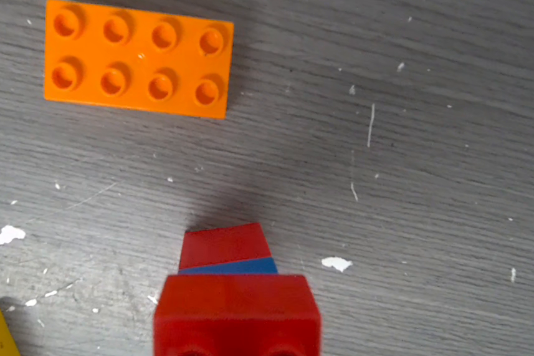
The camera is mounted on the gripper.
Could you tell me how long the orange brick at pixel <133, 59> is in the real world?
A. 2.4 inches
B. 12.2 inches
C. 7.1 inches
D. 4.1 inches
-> A.
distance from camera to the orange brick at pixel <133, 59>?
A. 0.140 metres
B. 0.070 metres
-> A.
